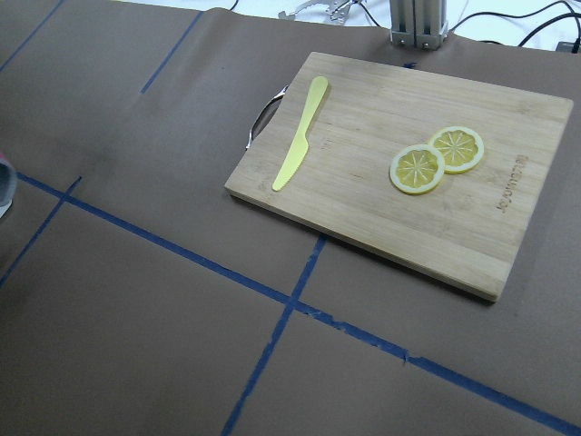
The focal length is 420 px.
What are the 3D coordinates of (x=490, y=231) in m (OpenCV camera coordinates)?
(0.194, 0.014, 0.408)

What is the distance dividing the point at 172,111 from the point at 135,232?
0.674 ft

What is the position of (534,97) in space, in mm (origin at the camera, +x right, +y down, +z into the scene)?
(267, -131, 461)

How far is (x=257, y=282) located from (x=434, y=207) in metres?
0.208

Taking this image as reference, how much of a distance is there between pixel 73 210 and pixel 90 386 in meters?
0.259

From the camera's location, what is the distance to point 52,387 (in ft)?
1.587

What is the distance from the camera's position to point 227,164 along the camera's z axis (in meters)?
0.564

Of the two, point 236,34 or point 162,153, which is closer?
point 162,153

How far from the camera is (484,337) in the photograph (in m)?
0.380

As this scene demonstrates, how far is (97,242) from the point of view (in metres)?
0.567

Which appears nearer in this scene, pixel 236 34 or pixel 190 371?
pixel 190 371

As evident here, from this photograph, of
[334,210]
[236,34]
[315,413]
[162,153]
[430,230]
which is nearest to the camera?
[315,413]

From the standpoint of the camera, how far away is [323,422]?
386 mm

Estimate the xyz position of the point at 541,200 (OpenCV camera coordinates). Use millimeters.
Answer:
(250, -16, 420)

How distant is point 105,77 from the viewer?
739 millimetres

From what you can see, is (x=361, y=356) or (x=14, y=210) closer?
(x=361, y=356)

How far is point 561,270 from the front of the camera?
0.387 metres

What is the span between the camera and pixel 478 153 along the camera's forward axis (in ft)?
1.460

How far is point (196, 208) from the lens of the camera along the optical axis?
54.5cm

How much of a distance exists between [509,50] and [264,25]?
364 mm

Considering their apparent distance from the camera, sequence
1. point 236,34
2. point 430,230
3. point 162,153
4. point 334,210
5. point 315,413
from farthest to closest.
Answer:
point 236,34 > point 162,153 > point 334,210 > point 430,230 > point 315,413

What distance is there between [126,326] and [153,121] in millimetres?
317

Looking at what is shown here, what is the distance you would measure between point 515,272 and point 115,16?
2.725 ft
